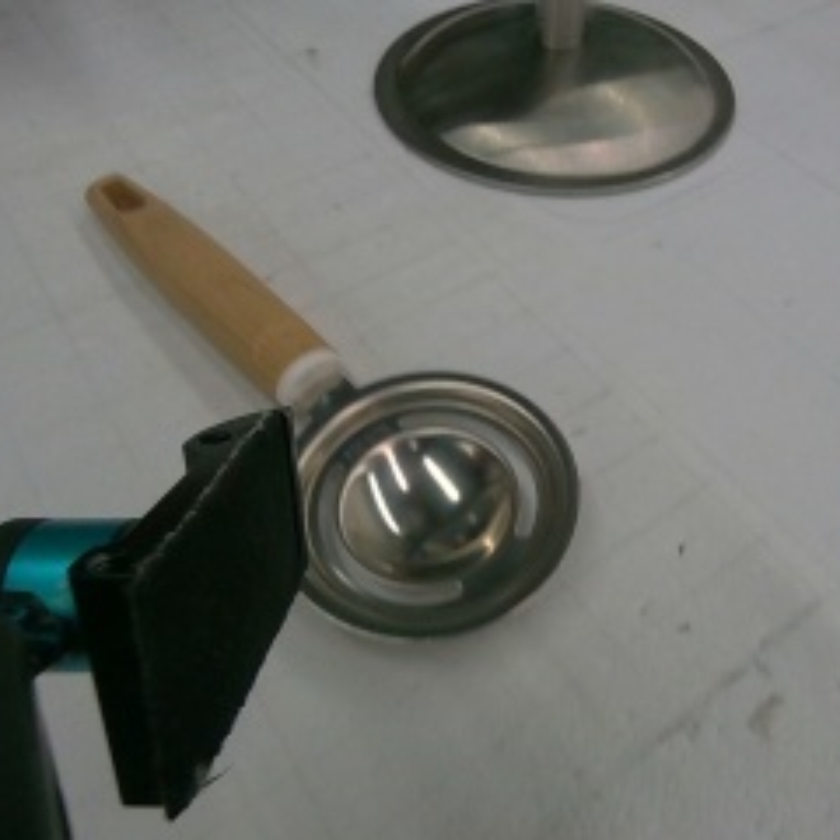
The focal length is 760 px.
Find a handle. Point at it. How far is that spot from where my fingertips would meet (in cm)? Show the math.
Where the fingertips would meet: at (566, 463), depth ≈ 11.2 cm
Handle: at (246, 323), depth ≈ 20.4 cm
Ahead = object depth - fingertip depth = 20.4 - 11.2 = 9.2 cm
Right of the fingertips ≈ -7.8 cm
Down from the fingertips ≈ -3.2 cm
Total distance = √(ahead² + right² + down²) = √(9.2² + (-7.8)² + (-3.2)²) = 12.5 cm
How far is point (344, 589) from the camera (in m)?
0.171
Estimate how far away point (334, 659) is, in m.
0.170
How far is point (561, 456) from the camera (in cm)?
19.1
